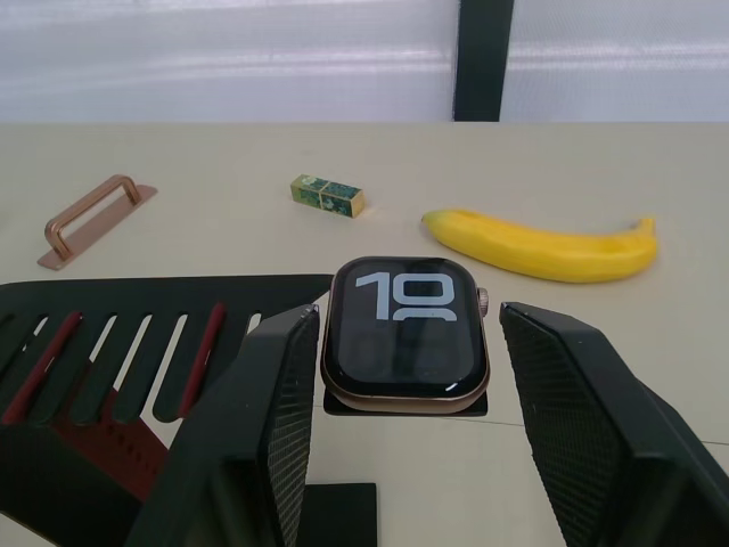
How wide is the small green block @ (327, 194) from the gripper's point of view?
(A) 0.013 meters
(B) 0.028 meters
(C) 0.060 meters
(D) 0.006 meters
(B) 0.028 meters
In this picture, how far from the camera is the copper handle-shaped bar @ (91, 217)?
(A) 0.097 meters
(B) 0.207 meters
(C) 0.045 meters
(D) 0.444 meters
(D) 0.444 meters
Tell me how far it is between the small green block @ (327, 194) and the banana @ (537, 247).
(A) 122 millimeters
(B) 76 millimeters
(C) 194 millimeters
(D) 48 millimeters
(C) 194 millimeters
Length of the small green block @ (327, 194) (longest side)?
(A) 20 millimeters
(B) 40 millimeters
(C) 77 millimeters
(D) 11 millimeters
(C) 77 millimeters
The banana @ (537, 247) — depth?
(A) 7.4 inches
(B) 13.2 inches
(B) 13.2 inches
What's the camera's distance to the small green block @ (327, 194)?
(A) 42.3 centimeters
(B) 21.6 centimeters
(A) 42.3 centimeters
